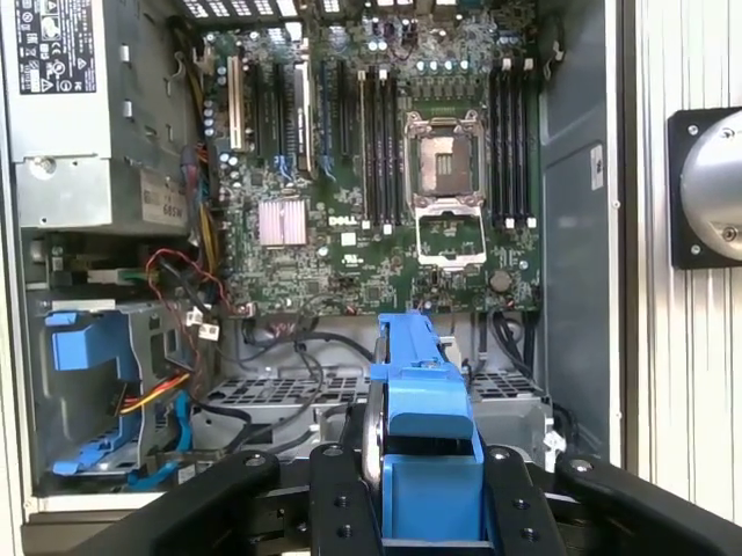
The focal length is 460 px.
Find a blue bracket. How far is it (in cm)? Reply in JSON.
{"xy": [431, 492], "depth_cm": 10.0}
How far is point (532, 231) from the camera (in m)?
0.447
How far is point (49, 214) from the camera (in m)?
0.303
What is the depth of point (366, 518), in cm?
8.5
